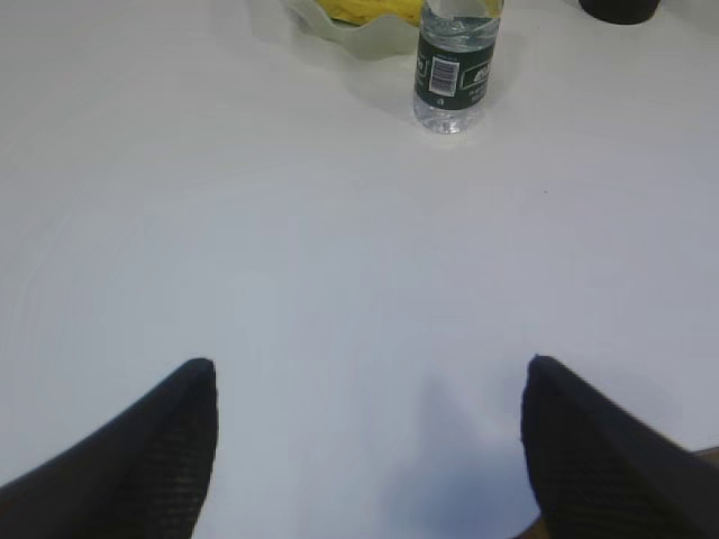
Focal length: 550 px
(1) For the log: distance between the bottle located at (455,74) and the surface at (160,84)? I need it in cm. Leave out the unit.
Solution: 27.7
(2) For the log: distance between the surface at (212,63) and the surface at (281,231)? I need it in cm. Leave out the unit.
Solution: 22.5
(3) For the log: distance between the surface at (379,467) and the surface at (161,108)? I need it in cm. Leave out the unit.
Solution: 36.6
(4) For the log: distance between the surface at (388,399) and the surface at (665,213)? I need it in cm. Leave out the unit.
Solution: 26.3
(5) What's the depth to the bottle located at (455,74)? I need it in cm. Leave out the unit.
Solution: 42.8
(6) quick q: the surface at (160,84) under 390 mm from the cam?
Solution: no
